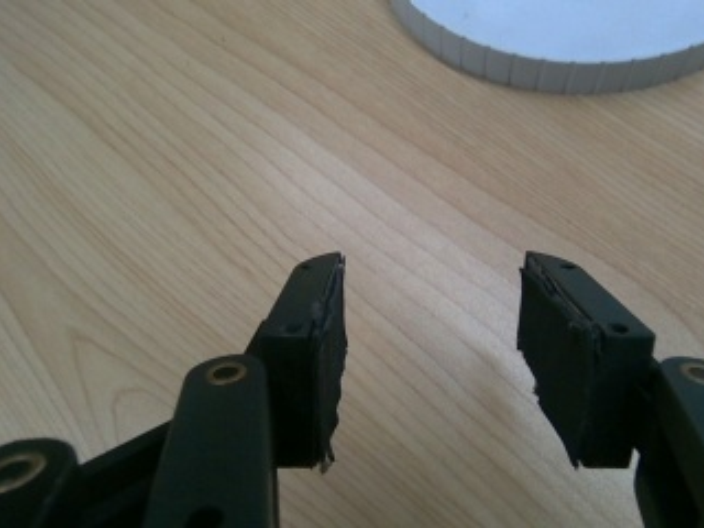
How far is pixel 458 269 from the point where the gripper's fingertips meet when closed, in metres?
0.048

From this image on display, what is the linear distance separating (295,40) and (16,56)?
13.7 cm

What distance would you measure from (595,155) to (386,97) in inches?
3.18

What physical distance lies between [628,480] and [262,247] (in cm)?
13.5

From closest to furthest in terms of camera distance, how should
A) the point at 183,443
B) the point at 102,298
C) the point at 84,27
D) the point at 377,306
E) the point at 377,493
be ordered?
the point at 183,443, the point at 377,493, the point at 377,306, the point at 102,298, the point at 84,27

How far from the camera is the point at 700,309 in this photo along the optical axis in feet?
0.446

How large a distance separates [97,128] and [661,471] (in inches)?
8.96

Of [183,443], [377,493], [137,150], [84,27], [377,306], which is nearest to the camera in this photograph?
[183,443]

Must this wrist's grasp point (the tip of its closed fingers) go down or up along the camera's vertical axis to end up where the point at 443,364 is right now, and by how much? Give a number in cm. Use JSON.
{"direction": "down", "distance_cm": 2.5}

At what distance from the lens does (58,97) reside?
0.222m

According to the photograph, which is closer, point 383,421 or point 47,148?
point 383,421

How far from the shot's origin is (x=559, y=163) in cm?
16.2

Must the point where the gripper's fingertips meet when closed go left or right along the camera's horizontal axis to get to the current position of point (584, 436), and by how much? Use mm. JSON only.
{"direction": "right", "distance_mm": 18}

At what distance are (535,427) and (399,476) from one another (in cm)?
4.2

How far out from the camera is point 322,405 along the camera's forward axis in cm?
7.7

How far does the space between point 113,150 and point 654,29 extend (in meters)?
0.212

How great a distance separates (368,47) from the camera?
0.198 meters

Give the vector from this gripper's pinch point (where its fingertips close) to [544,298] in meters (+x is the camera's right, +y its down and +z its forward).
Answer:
(0.017, 0.000, -0.026)

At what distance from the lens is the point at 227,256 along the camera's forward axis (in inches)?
6.91

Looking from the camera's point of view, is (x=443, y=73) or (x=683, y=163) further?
(x=443, y=73)

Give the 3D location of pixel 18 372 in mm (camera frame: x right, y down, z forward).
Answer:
(-115, 38, 175)

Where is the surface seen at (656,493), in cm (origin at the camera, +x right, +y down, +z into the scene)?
(4.2, 3.2, 6.2)

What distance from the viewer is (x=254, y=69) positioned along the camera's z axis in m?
0.206

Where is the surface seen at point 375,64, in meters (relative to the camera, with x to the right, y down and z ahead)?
(0.010, -0.081, 0.194)

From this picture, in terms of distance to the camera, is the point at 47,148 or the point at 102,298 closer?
the point at 102,298

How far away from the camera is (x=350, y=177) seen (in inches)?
6.97

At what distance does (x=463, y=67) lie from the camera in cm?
18.4
